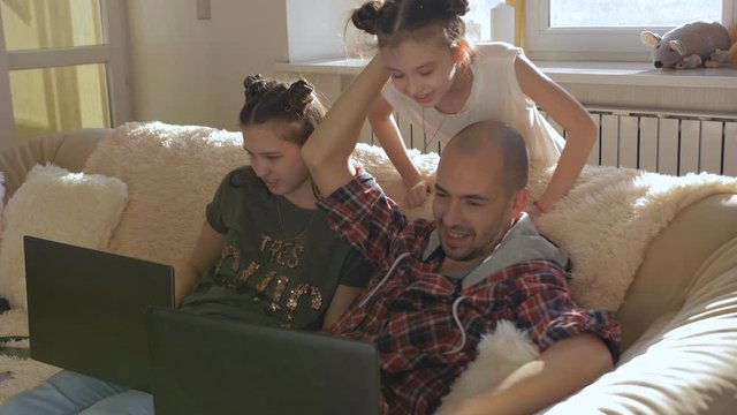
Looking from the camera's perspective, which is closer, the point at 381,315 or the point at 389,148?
the point at 381,315

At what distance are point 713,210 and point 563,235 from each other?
0.93 feet

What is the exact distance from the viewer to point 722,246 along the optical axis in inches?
64.2

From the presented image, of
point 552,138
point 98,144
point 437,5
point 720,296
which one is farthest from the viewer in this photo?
point 98,144

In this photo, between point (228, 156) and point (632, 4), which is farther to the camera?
point (632, 4)

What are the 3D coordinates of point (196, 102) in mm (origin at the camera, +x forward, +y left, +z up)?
(3549, 683, 418)

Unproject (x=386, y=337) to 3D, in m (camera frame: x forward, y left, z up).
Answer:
(1.65, -0.03, -0.24)

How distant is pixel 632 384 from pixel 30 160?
2.11m

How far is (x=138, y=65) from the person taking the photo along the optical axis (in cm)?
367

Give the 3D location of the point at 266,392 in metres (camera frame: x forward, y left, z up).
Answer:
(1.11, 0.13, -0.23)

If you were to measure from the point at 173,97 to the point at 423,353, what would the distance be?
2.32 meters

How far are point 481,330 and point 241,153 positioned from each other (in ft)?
3.43

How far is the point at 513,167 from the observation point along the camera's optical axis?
162 cm

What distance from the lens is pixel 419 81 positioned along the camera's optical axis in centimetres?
177

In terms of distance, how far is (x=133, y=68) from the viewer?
368cm

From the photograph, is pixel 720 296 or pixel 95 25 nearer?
pixel 720 296

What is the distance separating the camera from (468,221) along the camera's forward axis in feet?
5.26

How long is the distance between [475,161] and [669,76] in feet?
3.58

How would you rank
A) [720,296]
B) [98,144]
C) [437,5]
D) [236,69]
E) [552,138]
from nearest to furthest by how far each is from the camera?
[720,296] → [437,5] → [552,138] → [98,144] → [236,69]

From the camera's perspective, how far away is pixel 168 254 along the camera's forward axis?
241 centimetres

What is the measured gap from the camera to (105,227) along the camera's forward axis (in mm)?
2473

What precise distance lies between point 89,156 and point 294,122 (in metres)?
1.05

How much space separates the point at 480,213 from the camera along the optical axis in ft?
5.27
